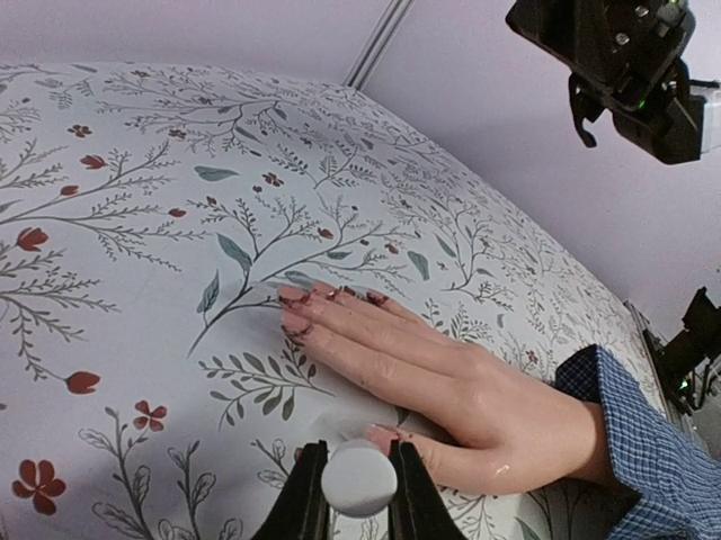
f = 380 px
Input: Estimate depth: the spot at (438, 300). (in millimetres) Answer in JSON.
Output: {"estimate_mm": 259}
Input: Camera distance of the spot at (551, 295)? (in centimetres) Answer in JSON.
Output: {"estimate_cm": 39.8}
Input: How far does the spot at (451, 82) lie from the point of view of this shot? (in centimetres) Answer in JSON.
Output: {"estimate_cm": 68.9}
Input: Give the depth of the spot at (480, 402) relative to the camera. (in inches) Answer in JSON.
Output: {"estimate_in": 5.9}
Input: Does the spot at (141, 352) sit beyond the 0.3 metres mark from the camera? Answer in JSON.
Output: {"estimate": false}
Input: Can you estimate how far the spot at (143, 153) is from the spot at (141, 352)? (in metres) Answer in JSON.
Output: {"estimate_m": 0.147}
